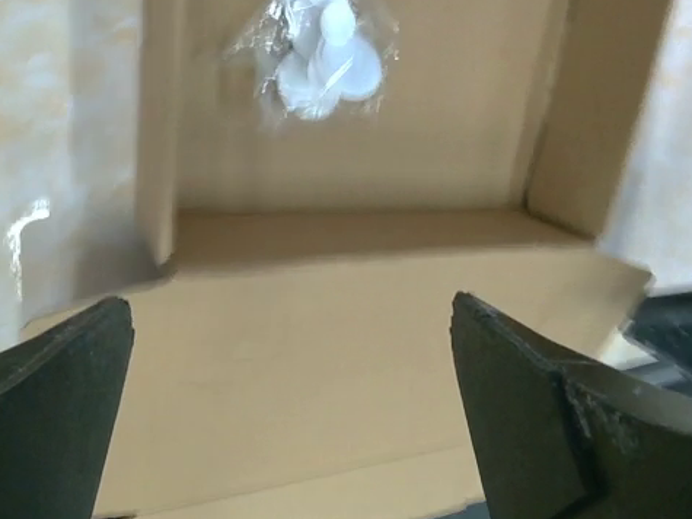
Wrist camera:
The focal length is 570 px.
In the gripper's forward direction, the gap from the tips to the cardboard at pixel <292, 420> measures 4.6 cm.
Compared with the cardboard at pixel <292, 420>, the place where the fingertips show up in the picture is higher.
